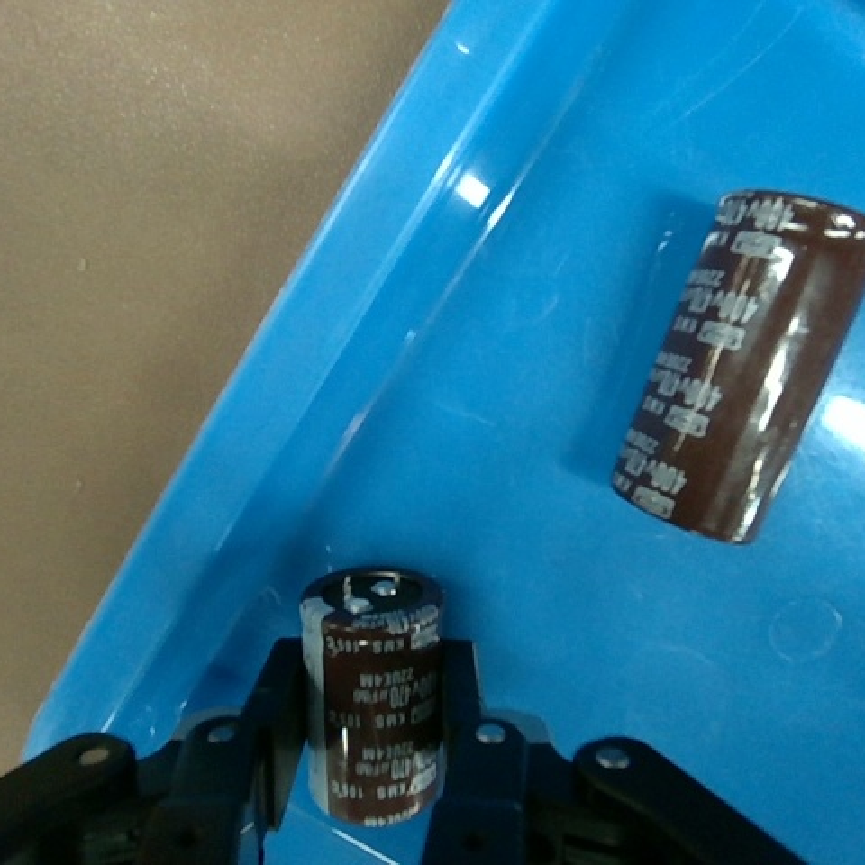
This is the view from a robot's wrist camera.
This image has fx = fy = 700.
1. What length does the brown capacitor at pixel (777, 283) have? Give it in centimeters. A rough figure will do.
It's 6 cm long.
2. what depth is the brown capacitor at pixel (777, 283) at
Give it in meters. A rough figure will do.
0.12 m, roughly.
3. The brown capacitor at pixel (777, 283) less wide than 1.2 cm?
no
